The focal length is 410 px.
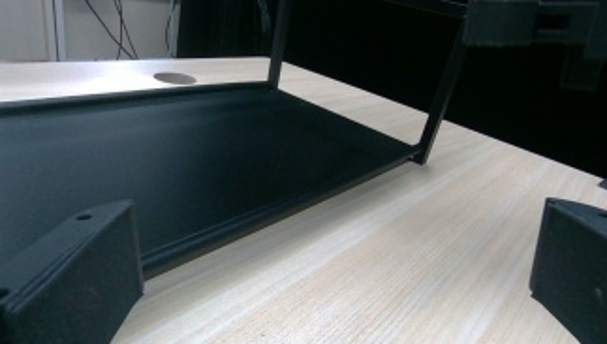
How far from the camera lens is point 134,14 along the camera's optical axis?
5.424 feet

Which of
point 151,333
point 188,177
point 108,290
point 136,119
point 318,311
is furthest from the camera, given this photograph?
point 136,119

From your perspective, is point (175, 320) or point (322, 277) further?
point (322, 277)

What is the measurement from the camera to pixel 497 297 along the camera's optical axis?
0.230 m

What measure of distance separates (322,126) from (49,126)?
23.4 centimetres

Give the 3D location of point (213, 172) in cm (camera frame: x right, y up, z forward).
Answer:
(-6.3, 0.0, 28.6)

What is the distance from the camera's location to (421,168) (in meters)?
0.389

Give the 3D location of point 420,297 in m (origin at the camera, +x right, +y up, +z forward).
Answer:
(0.063, -0.068, 0.218)

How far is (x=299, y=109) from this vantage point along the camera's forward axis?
1.447 ft

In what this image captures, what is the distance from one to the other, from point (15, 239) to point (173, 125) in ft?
0.558

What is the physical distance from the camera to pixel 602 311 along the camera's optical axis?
8.0cm

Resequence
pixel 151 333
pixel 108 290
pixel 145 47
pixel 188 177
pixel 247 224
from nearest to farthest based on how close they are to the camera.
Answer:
pixel 108 290, pixel 151 333, pixel 247 224, pixel 188 177, pixel 145 47

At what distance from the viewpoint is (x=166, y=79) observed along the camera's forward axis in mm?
493

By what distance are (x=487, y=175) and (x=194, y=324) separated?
1.085ft

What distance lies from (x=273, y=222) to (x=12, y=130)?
200mm

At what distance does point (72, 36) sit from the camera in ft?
4.957

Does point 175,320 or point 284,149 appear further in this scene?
point 284,149

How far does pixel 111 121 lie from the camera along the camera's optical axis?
331 millimetres

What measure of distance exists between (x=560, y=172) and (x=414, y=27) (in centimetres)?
78.4

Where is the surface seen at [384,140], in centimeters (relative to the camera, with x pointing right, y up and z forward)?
(8.0, 3.2, 40.7)

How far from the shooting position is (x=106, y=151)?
0.287 m

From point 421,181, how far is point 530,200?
0.336ft

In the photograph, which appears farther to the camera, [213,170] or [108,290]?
[213,170]
